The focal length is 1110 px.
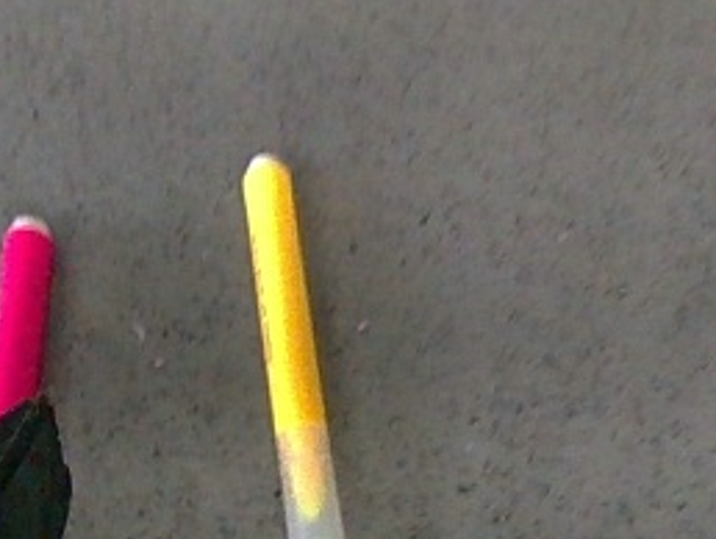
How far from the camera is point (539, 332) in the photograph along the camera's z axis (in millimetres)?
357

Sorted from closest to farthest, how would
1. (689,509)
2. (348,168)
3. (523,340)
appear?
1. (689,509)
2. (523,340)
3. (348,168)

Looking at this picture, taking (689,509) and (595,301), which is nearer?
(689,509)

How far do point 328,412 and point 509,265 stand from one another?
0.256 feet

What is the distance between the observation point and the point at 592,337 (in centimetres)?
35.4

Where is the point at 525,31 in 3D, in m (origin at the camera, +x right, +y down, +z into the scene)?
(0.066, -0.093, 0.424)

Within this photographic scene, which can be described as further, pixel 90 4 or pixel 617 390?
pixel 90 4

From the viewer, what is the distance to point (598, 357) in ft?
1.150

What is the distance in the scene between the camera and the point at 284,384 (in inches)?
13.43

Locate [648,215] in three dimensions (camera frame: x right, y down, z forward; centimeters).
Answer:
(10.0, -1.9, 37.5)

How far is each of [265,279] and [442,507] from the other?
0.091m

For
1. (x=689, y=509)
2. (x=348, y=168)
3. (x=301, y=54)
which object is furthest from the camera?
(x=301, y=54)

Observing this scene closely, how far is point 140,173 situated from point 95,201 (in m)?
0.019

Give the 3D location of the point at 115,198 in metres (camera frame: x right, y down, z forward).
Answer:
(-0.087, -0.026, 0.401)

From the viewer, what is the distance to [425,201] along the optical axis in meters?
0.386

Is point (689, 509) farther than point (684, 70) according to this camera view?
No

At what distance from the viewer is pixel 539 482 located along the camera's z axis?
33.2cm

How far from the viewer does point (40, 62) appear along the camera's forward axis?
0.441 meters

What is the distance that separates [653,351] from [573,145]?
84mm

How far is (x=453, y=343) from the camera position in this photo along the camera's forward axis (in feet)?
1.173

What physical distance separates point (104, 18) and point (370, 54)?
0.372 ft

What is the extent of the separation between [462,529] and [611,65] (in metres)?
0.186

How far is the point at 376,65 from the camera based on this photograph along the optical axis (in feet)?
1.386
